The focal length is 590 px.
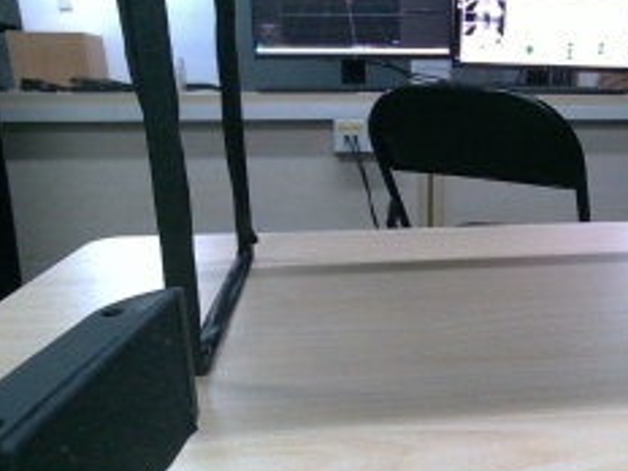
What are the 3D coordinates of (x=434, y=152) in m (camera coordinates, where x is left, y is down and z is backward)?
(-0.238, -0.162, -1.148)

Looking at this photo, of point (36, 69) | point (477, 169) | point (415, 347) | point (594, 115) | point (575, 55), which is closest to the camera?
point (415, 347)

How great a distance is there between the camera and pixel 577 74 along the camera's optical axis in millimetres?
1832

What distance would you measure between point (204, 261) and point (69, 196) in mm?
1194

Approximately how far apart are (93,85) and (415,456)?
1668 mm

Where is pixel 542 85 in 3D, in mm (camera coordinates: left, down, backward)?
(-743, -491, -1849)

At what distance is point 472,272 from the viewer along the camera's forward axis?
0.473 metres

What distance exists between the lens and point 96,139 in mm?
1588

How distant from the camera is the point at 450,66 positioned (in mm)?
1900

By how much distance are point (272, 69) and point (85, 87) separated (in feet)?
2.466

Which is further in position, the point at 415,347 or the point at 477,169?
the point at 477,169

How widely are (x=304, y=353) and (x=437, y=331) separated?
0.282 feet

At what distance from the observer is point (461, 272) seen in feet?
1.559

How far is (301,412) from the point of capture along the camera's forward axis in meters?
0.287

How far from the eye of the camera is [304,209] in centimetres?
162.5

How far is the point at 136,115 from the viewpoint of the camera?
155.2 centimetres

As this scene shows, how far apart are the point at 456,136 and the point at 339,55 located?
85.7 centimetres

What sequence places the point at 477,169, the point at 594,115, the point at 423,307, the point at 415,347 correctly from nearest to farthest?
1. the point at 415,347
2. the point at 423,307
3. the point at 477,169
4. the point at 594,115

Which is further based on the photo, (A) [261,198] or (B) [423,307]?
(A) [261,198]

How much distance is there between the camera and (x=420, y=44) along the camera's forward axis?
1827mm

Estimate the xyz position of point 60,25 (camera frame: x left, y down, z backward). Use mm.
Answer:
(1556, -1310, -4083)

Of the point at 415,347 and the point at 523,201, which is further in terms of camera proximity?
the point at 523,201

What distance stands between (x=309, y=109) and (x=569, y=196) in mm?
769
